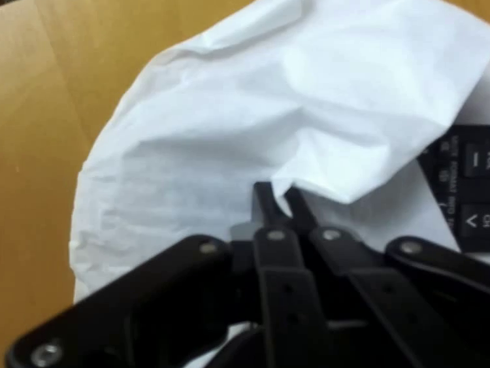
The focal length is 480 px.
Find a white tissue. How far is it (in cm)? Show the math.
Location: (305, 97)
Edges: (207, 30), (304, 189)
Size in the image = √((304 − 207)² + (189 − 30)²) = 186 px
Actual size ≈ 6.6 cm
Distance from the camera = focal length × actual size ÷ size in the image = 480 × 6.6 ÷ 186 = 17.0 cm
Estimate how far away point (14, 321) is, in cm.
19.2
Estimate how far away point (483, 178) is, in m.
0.180
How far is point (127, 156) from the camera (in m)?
0.166
